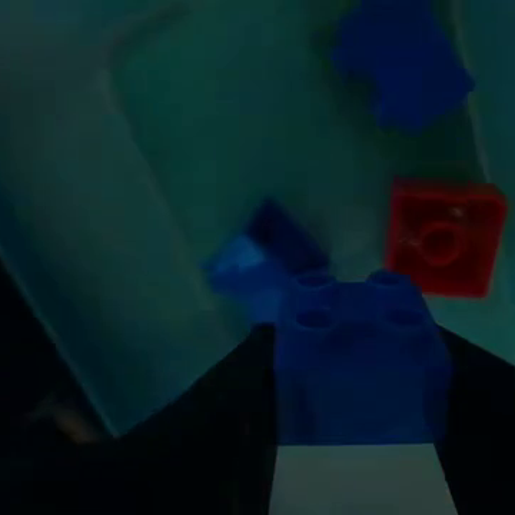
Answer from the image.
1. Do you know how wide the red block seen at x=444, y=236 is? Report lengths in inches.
1.3 inches
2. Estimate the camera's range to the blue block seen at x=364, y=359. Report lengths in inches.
3.1 inches
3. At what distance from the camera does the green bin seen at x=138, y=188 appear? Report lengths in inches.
6.6 inches
